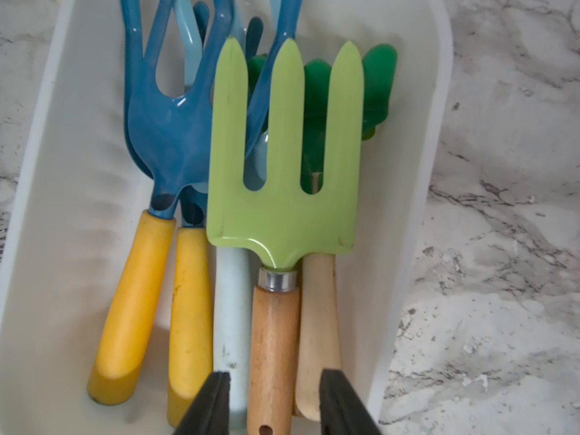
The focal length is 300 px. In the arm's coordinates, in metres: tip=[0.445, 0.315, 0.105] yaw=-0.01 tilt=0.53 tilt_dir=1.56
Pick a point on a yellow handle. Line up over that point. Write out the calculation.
Yellow handle: at (128, 325)
Where the gripper would land: (268, 358)
Gap right in the picture ≈ -0.067 m
Gap up in the picture ≈ 0.005 m
Picture right, in the arm's axes = (cos(yaw), sin(yaw)) = (cos(-0.01), sin(-0.01)) = (1.000, -0.010)
Picture up, in the arm's axes = (-sin(yaw), cos(yaw)) = (0.010, 1.000)
Move = gap right × picture right + gap up × picture up = -0.067 × (1.000, -0.010) + 0.005 × (0.010, 1.000) = (-0.067, 0.006) m
New position = tip + move = (0.445, 0.315) + (-0.067, 0.006) = (0.378, 0.321) m
Distance to move = √((-0.067)² + 0.006²) = 0.067 m
Lined up already (within 0.02 m)? 0.067 ≥ 0.02, so no
